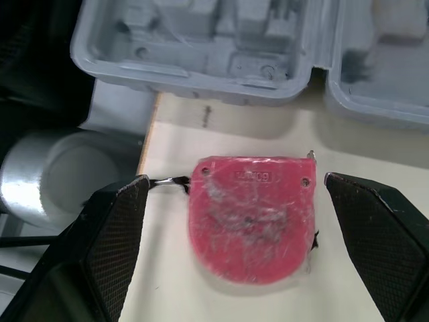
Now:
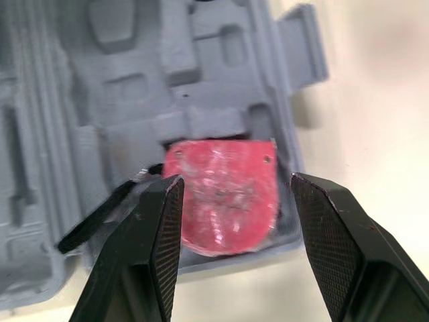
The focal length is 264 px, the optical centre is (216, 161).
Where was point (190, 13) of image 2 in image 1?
out of view
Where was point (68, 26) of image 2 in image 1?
out of view
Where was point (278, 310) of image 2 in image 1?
out of view
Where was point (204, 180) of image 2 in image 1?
moved
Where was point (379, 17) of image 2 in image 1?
out of view
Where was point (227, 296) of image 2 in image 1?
out of view
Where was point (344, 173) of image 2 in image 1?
out of view
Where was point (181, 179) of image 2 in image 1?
on the gripper
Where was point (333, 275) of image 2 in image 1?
on the gripper
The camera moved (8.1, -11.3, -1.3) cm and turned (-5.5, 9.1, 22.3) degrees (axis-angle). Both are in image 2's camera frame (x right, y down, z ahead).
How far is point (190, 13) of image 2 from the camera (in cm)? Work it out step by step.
Match in image 1: out of view, so can't triangulate
Estimated depth: about 14.7 cm
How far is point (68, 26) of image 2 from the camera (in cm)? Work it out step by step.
Match in image 1: out of view, so can't triangulate
Estimated depth: about 14.6 cm
